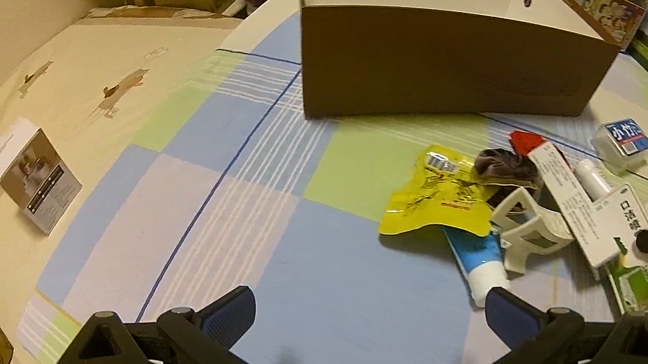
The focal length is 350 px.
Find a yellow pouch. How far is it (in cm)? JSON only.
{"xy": [443, 192], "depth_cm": 25.9}
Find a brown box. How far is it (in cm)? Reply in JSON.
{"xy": [409, 26], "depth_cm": 26.2}
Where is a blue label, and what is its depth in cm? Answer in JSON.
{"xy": [630, 139], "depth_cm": 33.8}
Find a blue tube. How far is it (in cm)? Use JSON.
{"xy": [478, 254], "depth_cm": 24.0}
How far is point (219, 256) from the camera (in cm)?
24.3
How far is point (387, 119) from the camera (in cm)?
34.7
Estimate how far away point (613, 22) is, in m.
0.489
